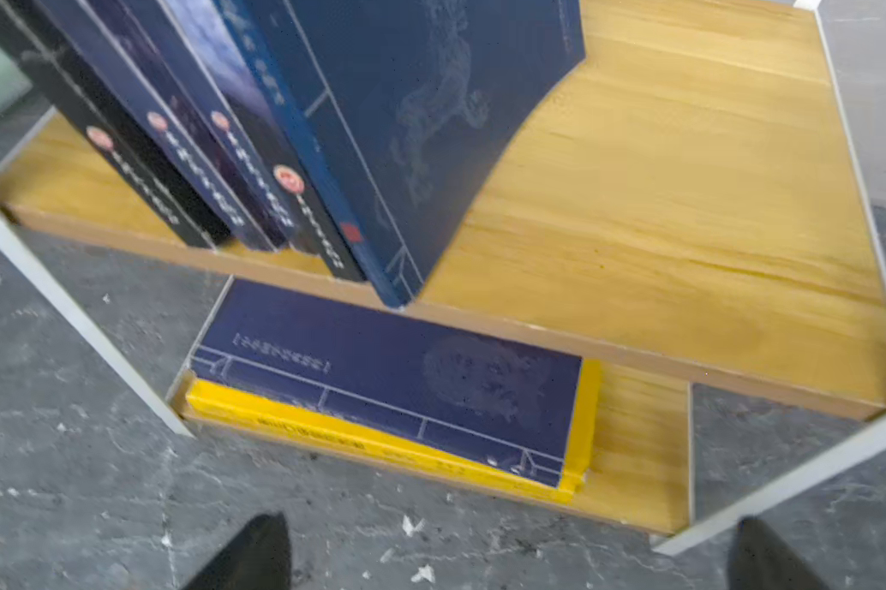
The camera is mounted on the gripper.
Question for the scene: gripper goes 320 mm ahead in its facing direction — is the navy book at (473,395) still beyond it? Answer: No.
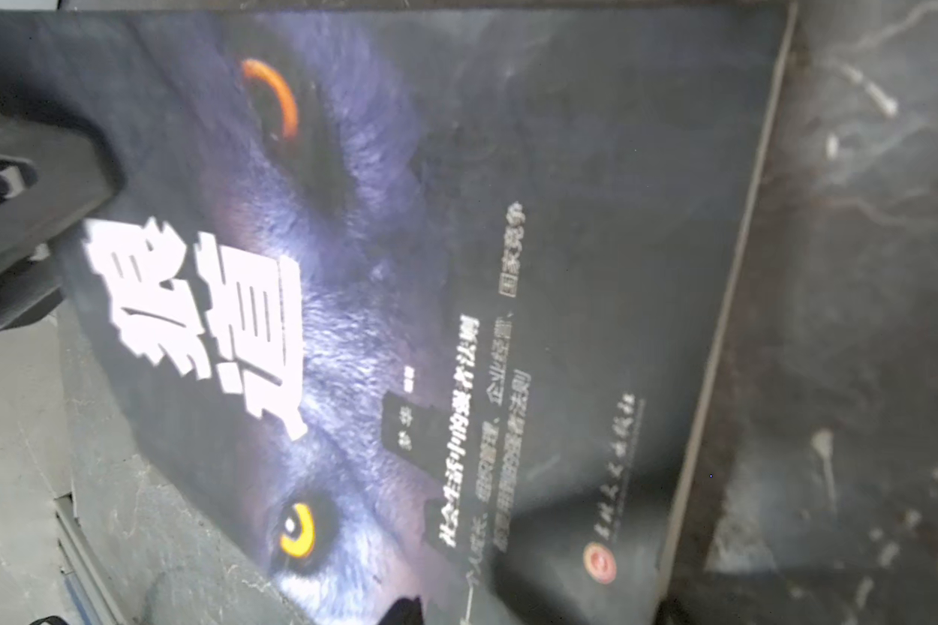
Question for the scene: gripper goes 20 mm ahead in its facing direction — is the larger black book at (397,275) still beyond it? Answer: Yes.
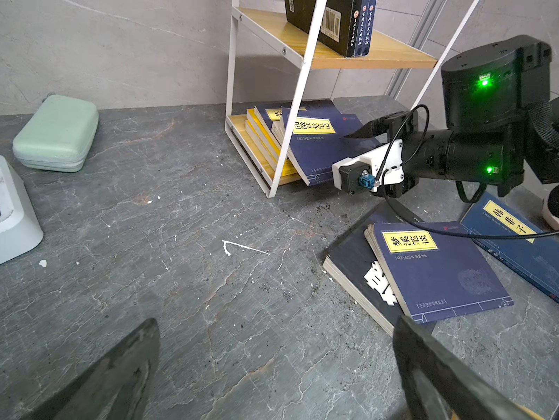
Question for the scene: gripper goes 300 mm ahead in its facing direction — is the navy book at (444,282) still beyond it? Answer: No.
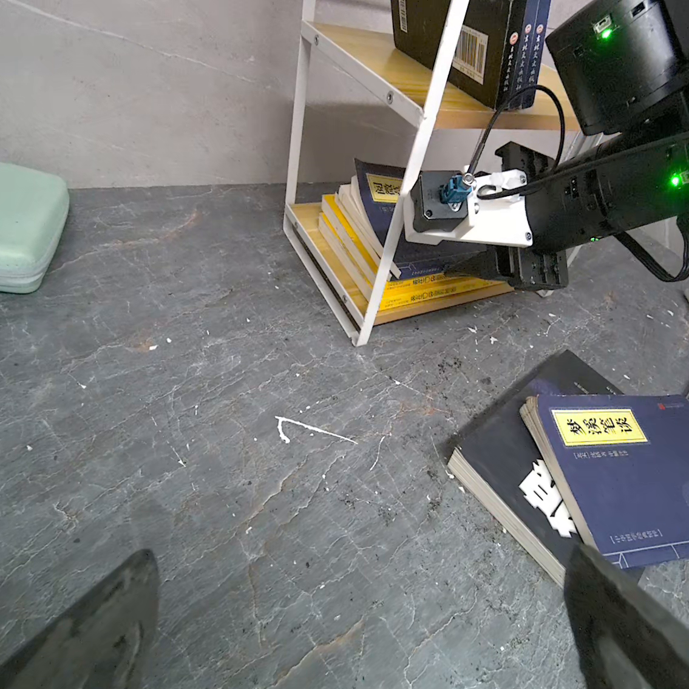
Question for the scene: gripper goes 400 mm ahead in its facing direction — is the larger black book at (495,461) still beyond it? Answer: No.
